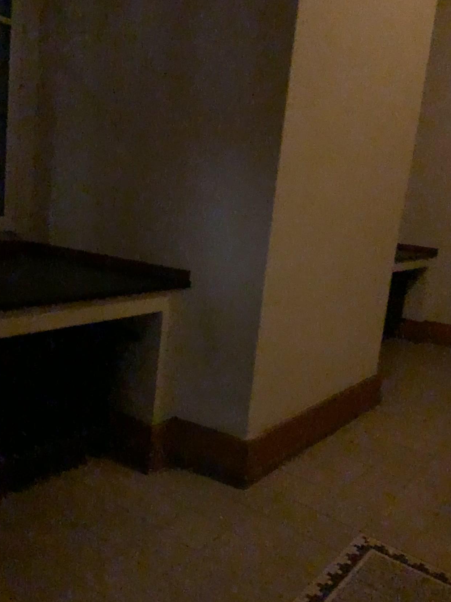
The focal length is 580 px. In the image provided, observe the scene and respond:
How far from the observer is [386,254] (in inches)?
150

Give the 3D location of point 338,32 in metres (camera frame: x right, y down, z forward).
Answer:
(0.53, -1.26, 2.67)

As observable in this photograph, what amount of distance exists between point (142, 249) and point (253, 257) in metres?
0.60

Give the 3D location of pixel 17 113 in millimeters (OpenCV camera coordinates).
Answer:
(-1067, -963, 2934)

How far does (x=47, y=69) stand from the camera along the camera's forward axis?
294 cm

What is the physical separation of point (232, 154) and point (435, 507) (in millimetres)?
1861

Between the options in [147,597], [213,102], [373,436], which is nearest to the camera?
[147,597]

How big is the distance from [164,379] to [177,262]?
1.83ft

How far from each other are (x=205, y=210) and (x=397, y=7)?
169 centimetres

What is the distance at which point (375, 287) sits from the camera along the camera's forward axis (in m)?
3.68

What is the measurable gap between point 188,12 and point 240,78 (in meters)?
0.40

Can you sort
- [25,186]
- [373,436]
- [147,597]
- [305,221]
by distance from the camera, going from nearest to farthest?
[147,597], [305,221], [25,186], [373,436]

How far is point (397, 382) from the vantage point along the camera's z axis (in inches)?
175

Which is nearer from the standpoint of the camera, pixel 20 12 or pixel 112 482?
pixel 112 482

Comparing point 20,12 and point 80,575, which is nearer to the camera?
point 80,575

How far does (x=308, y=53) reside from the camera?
2.51 metres

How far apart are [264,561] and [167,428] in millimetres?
830

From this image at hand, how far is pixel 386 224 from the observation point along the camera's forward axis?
12.2ft

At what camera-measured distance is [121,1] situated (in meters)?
2.69

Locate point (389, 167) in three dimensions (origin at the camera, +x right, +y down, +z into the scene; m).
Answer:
(1.02, -0.83, 3.57)

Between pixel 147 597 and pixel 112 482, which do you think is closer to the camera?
pixel 147 597

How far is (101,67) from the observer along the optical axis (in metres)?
2.79

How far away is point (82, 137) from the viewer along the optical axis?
2895mm
